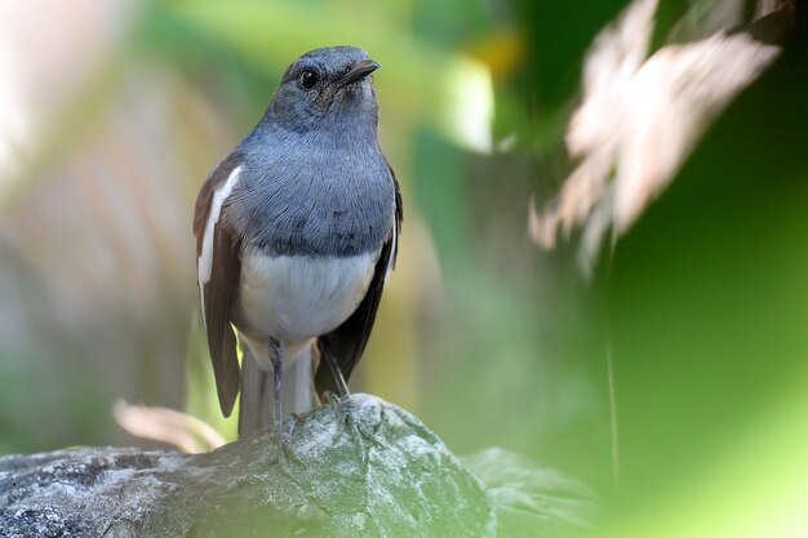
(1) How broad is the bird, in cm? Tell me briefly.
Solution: Roughly 7.6 cm.
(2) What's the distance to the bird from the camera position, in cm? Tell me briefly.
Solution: Looks like 46.6 cm.
